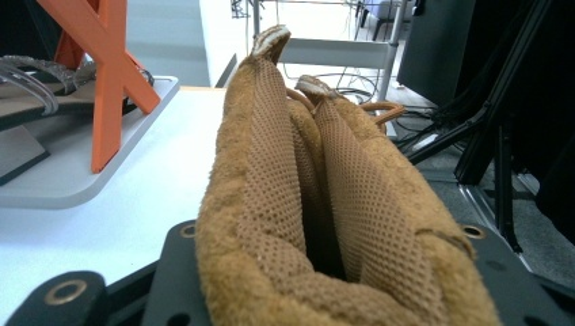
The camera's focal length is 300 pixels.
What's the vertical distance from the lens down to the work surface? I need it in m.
0.178
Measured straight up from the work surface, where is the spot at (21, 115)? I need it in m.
0.051
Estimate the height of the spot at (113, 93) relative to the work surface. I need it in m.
0.061
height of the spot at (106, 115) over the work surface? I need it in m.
0.048
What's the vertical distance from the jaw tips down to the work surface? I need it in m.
0.105
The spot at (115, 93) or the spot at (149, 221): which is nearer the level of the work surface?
spot at (149, 221)
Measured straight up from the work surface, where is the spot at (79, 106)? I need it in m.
0.036
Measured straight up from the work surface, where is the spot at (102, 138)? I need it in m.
0.036
